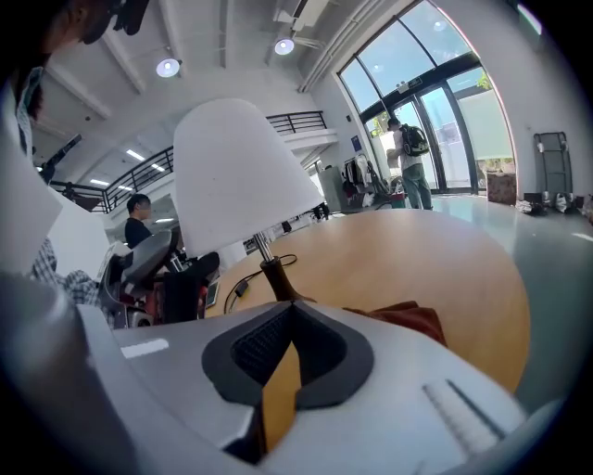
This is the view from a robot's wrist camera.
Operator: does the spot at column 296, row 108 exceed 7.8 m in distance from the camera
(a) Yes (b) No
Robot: b
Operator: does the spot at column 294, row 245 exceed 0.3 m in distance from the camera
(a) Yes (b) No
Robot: a
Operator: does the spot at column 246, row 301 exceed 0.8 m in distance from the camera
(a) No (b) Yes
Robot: a
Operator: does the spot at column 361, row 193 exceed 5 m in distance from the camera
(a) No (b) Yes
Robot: a
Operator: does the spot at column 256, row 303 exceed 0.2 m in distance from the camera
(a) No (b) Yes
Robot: b
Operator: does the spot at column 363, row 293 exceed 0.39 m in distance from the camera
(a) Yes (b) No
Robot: b
